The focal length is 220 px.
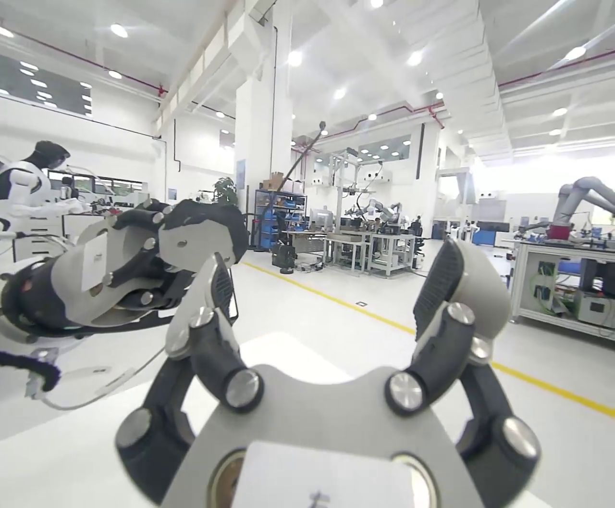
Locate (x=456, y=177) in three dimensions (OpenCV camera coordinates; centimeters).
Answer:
(410.9, -189.8, 669.9)

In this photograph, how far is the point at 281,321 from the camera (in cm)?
215.2

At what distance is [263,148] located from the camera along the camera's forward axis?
4.848 metres

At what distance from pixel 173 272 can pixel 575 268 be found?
392.0 centimetres

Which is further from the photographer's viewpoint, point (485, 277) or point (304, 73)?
point (304, 73)

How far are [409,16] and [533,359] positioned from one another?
18.657 feet

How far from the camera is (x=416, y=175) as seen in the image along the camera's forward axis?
680.6 centimetres

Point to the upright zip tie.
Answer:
(299, 159)

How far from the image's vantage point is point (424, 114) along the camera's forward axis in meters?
6.370

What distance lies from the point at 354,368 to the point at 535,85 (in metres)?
7.290

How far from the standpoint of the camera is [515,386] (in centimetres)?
149.3

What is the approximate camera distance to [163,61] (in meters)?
5.395

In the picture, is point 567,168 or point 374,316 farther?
point 567,168

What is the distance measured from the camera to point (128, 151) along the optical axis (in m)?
5.972

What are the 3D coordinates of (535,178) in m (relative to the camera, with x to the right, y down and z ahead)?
(5.881, -1.673, 6.025)

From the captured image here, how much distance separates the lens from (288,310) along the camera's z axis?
2402mm

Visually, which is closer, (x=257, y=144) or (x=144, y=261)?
(x=144, y=261)

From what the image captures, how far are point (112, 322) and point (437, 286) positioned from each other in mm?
219
